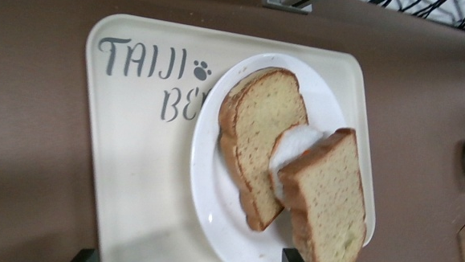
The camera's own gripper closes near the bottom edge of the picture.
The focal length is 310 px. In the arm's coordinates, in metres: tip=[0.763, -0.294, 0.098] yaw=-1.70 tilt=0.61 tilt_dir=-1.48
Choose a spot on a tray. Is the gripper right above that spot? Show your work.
Tray: at (140, 183)
Spot straight below the gripper: (123, 219)
Error right in the image ≈ 0.016 m
Error up in the image ≈ 0.028 m
Image right, in the arm's axes = (cos(yaw), sin(yaw)) = (cos(-1.70), sin(-1.70)) = (-0.129, -0.992)
Image up, in the arm's axes = (-sin(yaw), cos(yaw)) = (0.992, -0.129)
Move = error right · image right + error up · image up = 0.016 · (-0.129, -0.992) + 0.028 · (0.992, -0.129) = (0.026, -0.019) m
Target = tip + move = (0.763, -0.294) + (0.026, -0.019) = (0.789, -0.313) m
Distance to move = √(0.026² + (-0.019)²) = 0.032 m
Lined up (within 0.02 m)? 0.032 ≥ 0.02, so no
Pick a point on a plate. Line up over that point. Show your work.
Plate: at (220, 215)
Spot straight below the gripper: (123, 219)
Error right in the image ≈ 0.090 m
Error up in the image ≈ -0.007 m
Image right, in the arm's axes = (cos(yaw), sin(yaw)) = (cos(-1.70), sin(-1.70)) = (-0.129, -0.992)
Image up, in the arm's axes = (-sin(yaw), cos(yaw)) = (0.992, -0.129)
Move = error right · image right + error up · image up = 0.090 · (-0.129, -0.992) + (-0.007) · (0.992, -0.129) = (-0.019, -0.088) m
Target = tip + move = (0.763, -0.294) + (-0.019, -0.088) = (0.744, -0.382) m
Distance to move = √((-0.019)² + (-0.088)²) = 0.090 m
Lined up before moving (within 0.02 m)? 0.090 ≥ 0.02, so no
